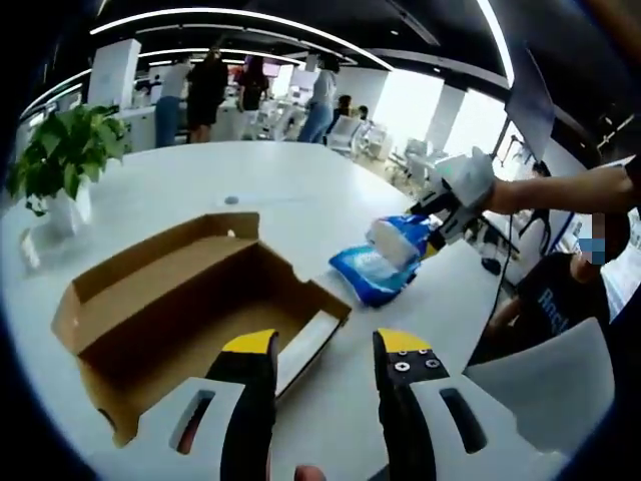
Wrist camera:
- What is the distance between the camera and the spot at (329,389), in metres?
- 0.22 metres
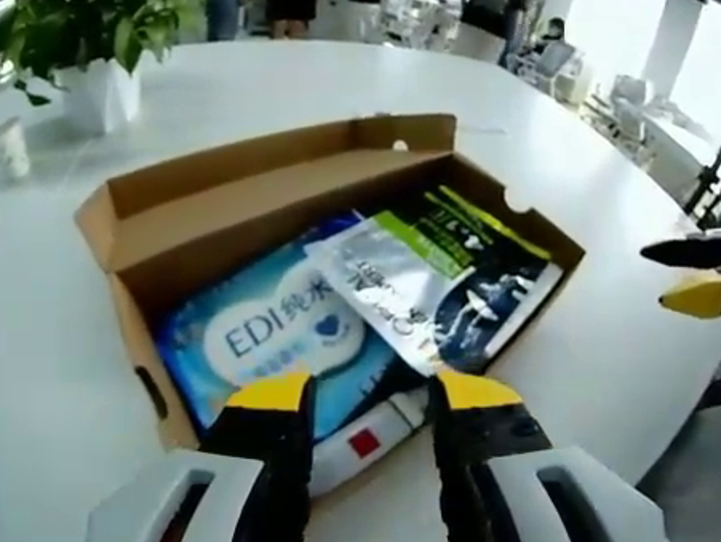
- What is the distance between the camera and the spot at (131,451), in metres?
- 0.16 metres
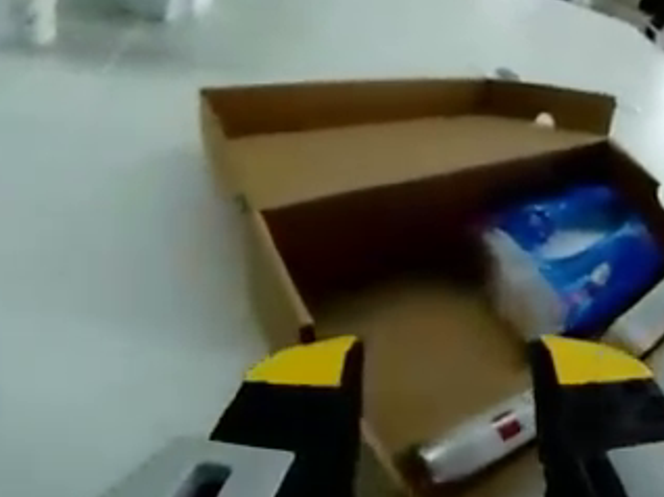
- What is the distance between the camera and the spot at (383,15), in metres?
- 0.60 metres
